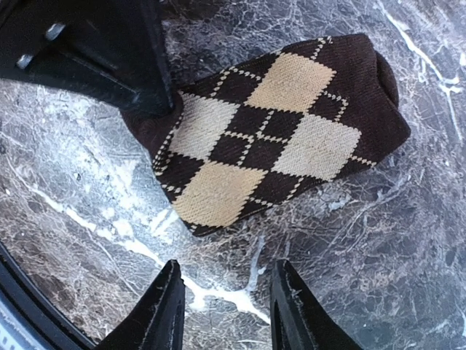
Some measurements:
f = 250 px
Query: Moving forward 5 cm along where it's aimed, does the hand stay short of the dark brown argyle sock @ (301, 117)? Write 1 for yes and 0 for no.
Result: 1
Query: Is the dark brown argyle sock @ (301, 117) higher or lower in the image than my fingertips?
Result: higher
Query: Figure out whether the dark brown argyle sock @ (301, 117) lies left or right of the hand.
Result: right
